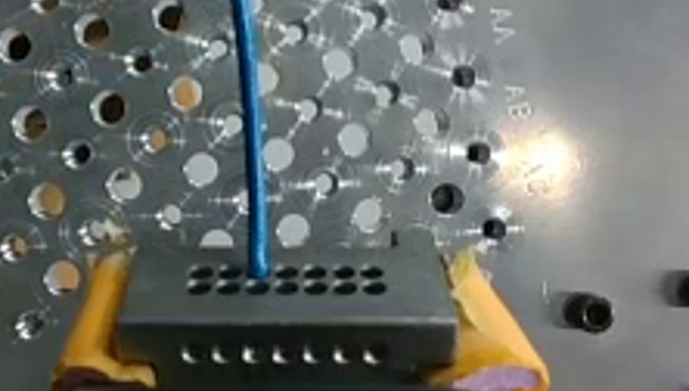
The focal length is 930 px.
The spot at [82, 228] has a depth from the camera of 23.2 centimeters.
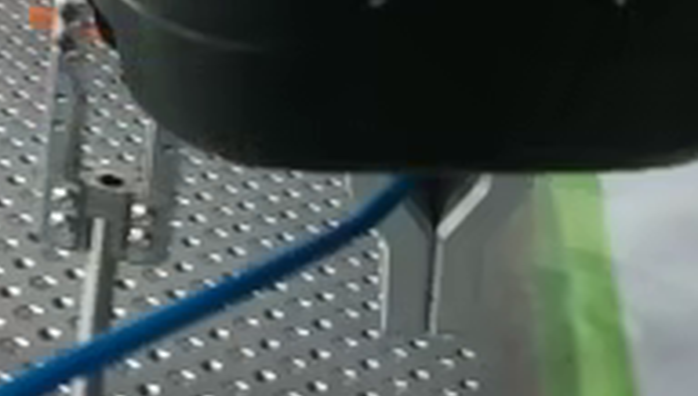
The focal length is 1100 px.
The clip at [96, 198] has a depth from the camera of 26.4 centimeters.
